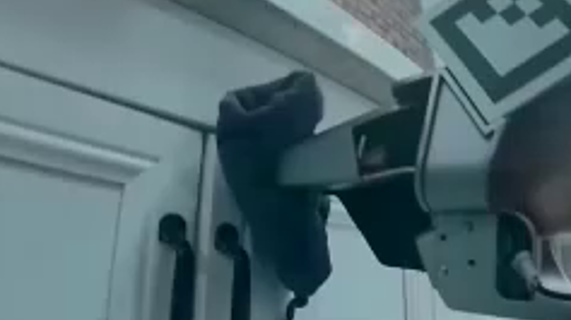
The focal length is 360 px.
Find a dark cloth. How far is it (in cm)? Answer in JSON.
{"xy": [271, 119], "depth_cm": 21.6}
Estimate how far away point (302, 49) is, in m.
0.340
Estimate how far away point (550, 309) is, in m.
0.129
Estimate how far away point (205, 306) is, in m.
0.229
